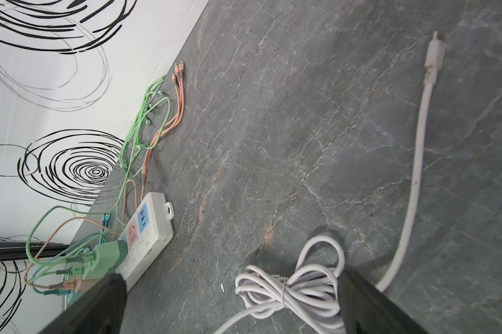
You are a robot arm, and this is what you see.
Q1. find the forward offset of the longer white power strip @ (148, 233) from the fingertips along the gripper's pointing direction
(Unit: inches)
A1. 7.6 in.

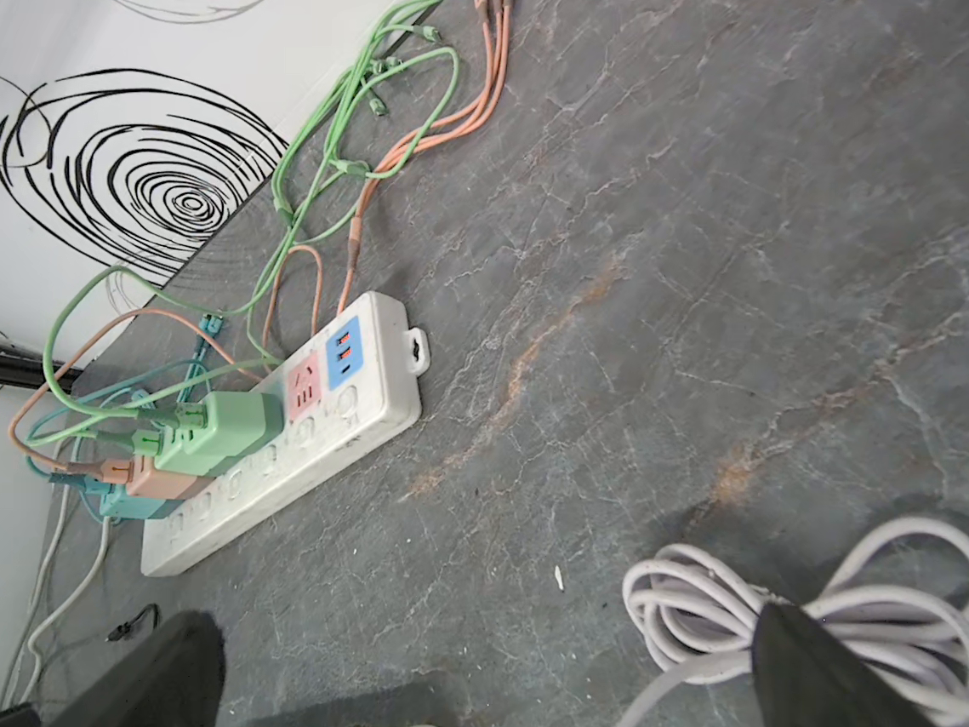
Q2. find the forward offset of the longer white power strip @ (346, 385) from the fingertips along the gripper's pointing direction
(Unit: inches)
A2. 8.7 in.

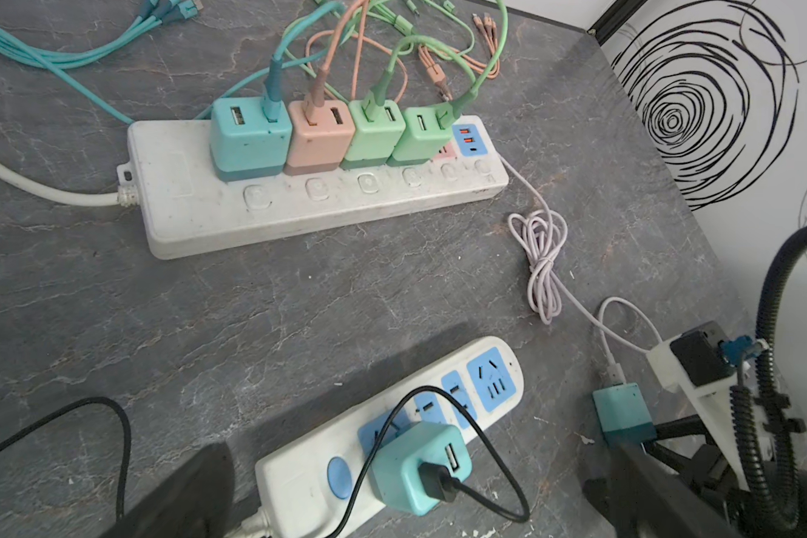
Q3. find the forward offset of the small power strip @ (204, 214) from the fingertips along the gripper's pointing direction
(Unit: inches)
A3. 6.3 in.

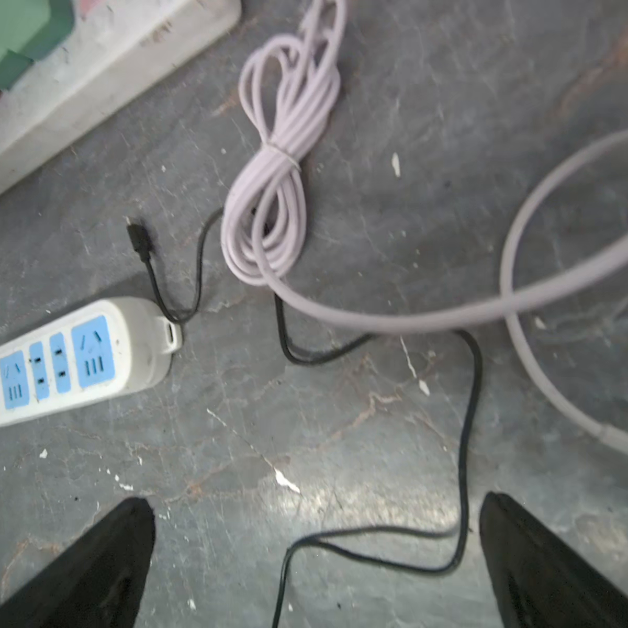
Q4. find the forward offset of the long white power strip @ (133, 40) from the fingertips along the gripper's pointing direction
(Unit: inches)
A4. 6.3 in.

